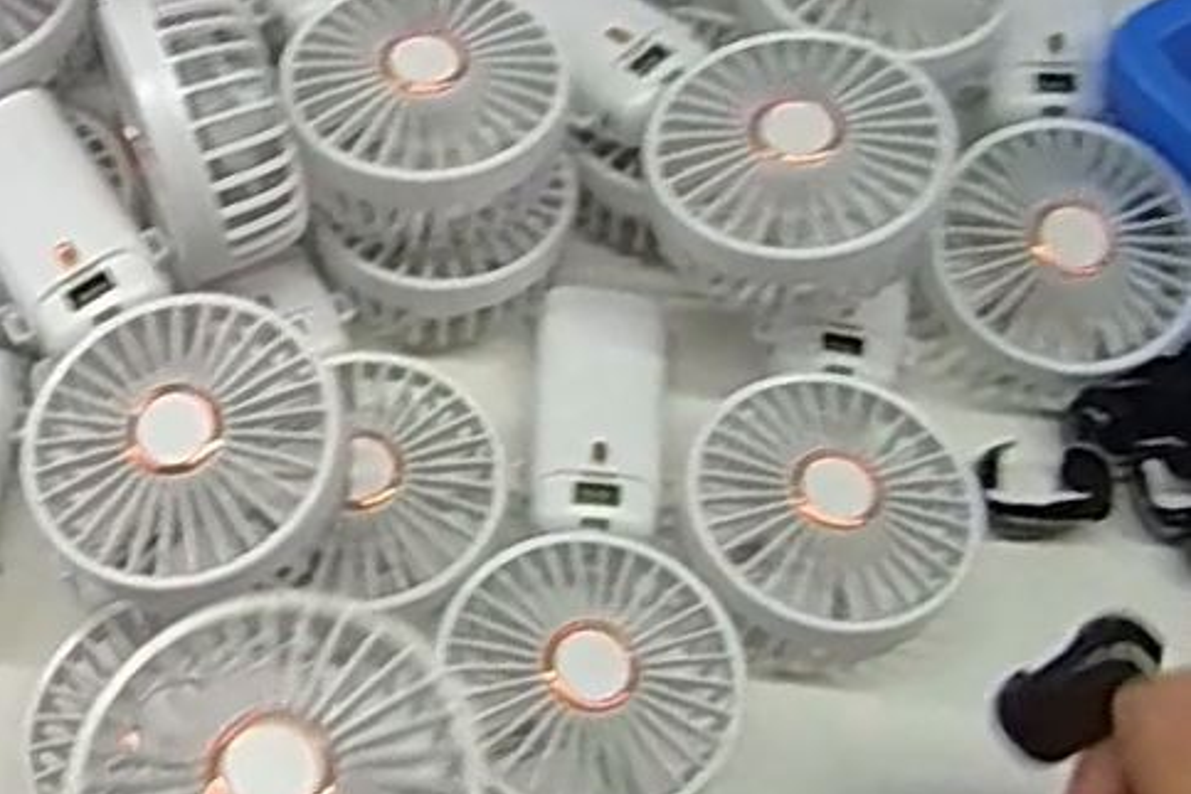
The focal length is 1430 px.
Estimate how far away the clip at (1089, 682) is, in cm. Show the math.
Endpoints: (1008, 742), (1158, 638)
Actual size ≈ 4.4 cm
Apparent size = √((1158 − 1008)² + (742 − 638)²) = 183 px
Depth = focal length × actual size ÷ apparent size = 1430 × 4.4 ÷ 183 = 34.4 cm
